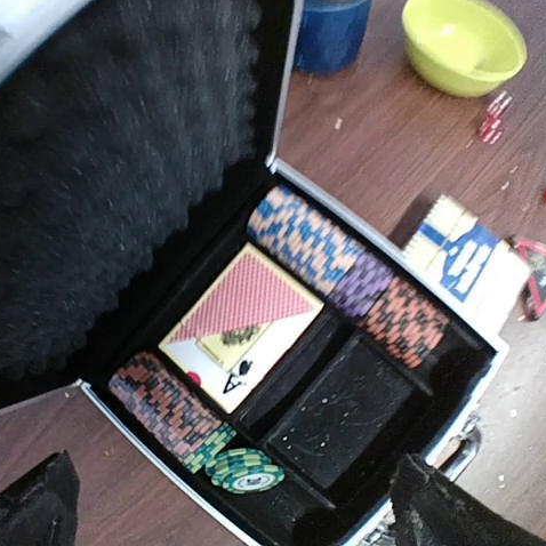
<question>on the wrist cam picture how far up or down is the case at 330,499 from where the fingers aim
Use a full sentence.</question>
<answer>From the hand camera's perspective, the case at 330,499 is offset from the gripper centerline by 13.5 cm down.</answer>
<question>You're trying to reach the case at 330,499. Move left or right? Use a full sentence.</question>
<answer>In this image, the case at 330,499 sits on the gripper's right.</answer>
<question>Distance the end effector must still advance to come level with the case at 330,499? Use a full sentence.</question>
<answer>Measured along the approach axis, the fingertips are short of the case at 330,499 by 8.0 cm.</answer>
